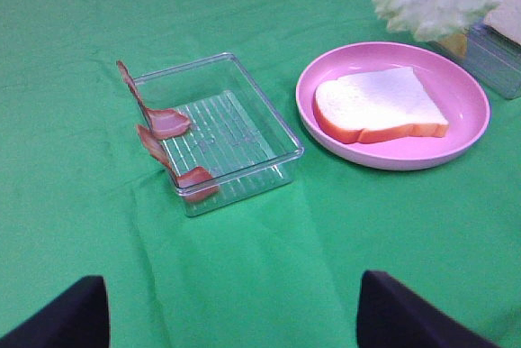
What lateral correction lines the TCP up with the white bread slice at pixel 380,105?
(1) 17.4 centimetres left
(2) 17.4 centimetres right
2
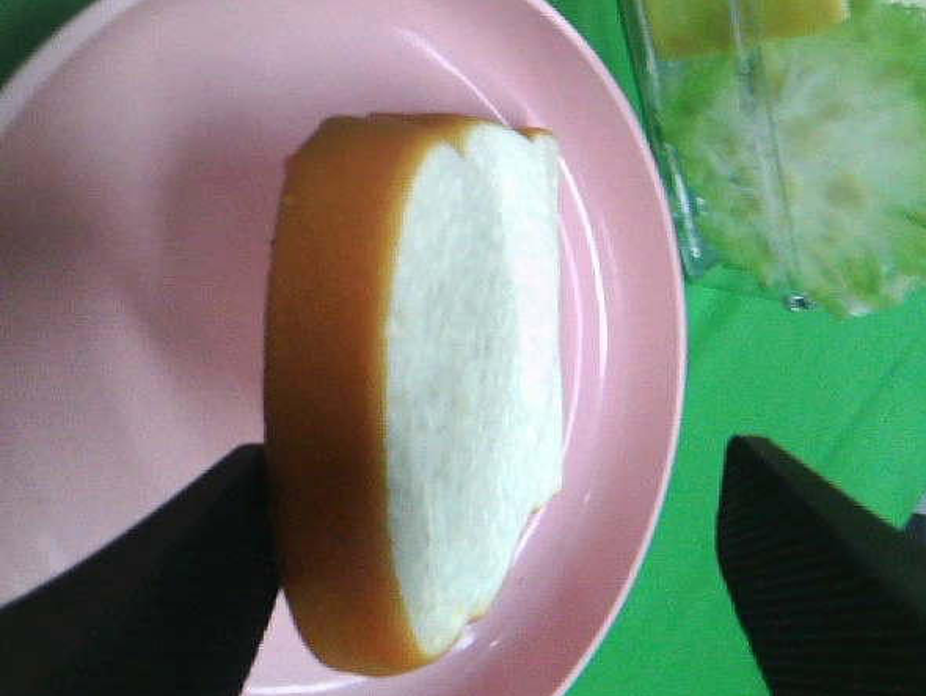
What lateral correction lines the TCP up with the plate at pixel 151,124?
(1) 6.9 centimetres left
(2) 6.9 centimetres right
1
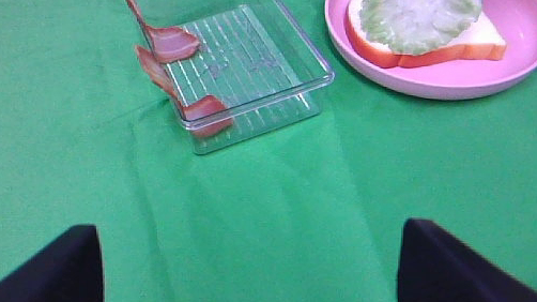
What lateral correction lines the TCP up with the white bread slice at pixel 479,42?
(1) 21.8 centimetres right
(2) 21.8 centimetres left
1
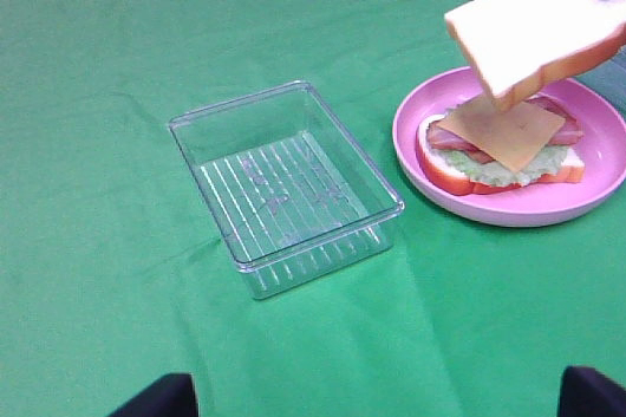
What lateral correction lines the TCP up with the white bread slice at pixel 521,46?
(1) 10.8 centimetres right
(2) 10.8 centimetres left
1
